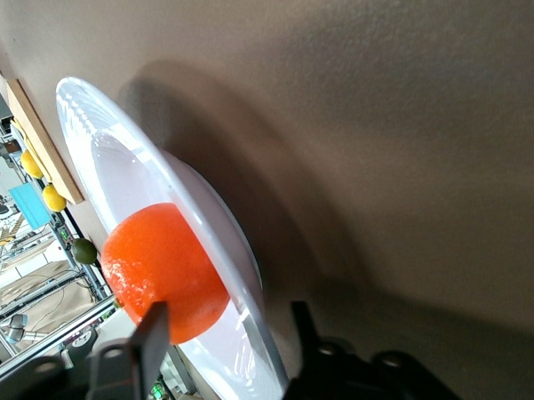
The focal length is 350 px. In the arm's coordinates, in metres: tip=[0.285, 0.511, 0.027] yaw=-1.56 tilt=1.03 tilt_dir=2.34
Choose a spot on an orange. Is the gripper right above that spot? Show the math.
Orange: pixel (155, 260)
Where the gripper would land: (267, 286)
Error right in the image ≈ -0.032 m
Error up in the image ≈ 0.024 m
Image right, in the arm's axes = (cos(yaw), sin(yaw)) = (cos(-1.56), sin(-1.56)) = (0.011, -1.000)
Image up, in the arm's axes = (-sin(yaw), cos(yaw)) = (1.000, 0.011)
Move = error right × image right + error up × image up = -0.032 × (0.011, -1.000) + 0.024 × (1.000, 0.011) = (0.024, 0.032) m
New position = tip + move = (0.285, 0.511) + (0.024, 0.032) = (0.309, 0.543) m
Length of the move = √(0.024² + 0.032²) = 0.040 m
Lined up (within 0.02 m)? 0.040 ≥ 0.02, so no
